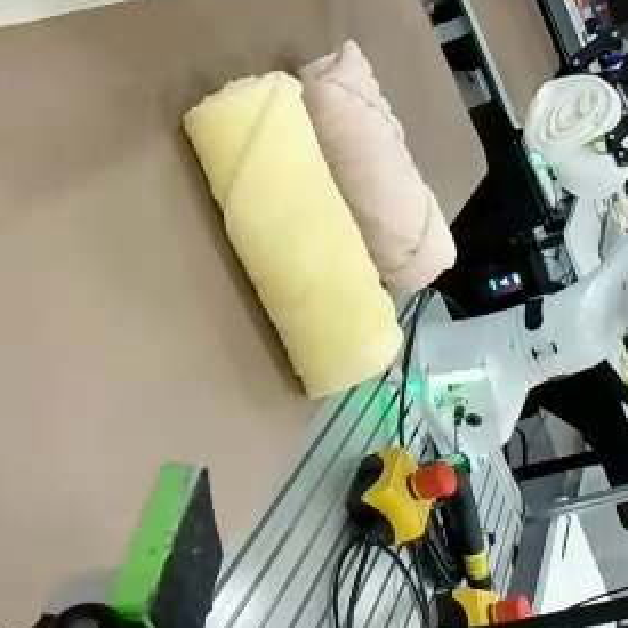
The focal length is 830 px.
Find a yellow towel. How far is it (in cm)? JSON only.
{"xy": [288, 222], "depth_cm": 51.8}
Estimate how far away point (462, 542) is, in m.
0.964
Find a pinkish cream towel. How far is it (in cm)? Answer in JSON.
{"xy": [359, 133], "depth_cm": 66.6}
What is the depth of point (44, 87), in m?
0.412
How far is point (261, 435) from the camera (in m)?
0.504
